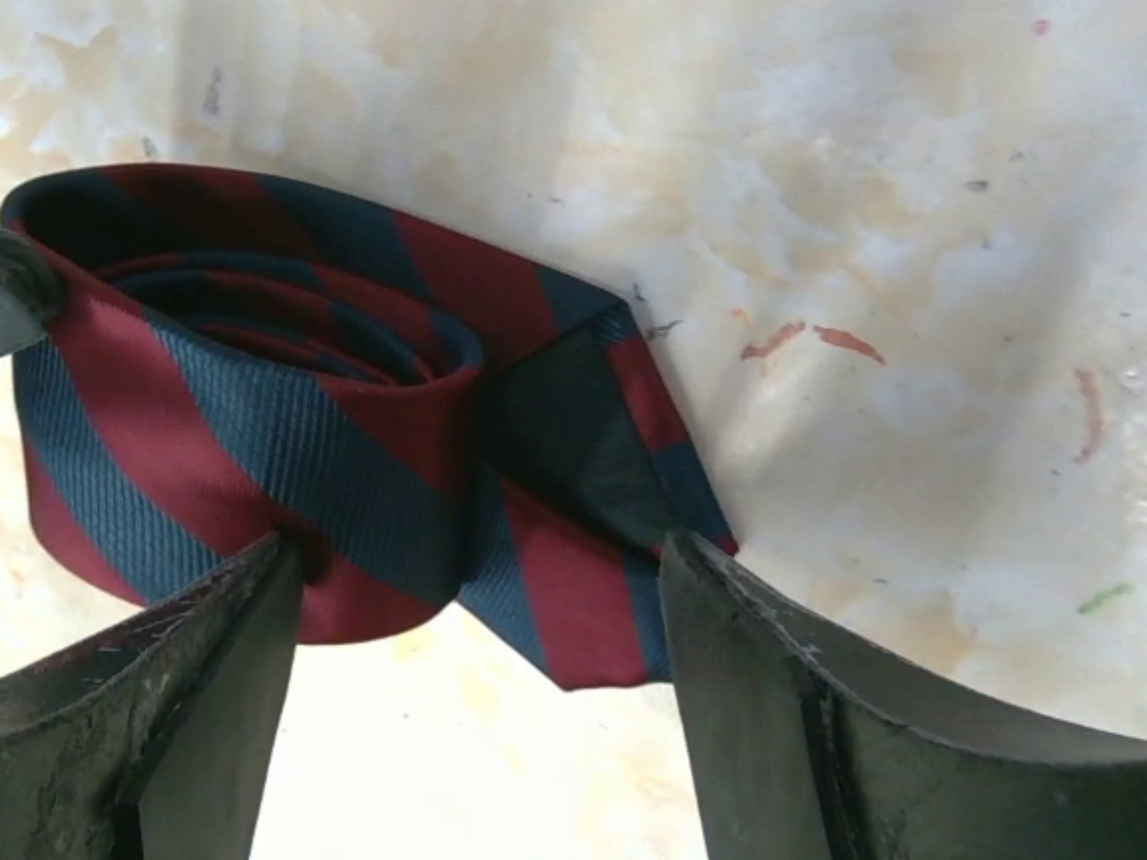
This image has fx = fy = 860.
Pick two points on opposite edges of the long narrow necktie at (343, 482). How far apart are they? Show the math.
Real size ~ 8.1 cm
Edges: (306, 642), (407, 216)
Size in the image = sqrt((407 - 306)**2 + (642 - 216)**2) = 438 px
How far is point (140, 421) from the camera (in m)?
0.135
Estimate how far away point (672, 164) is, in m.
0.141
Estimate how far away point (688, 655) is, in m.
0.131
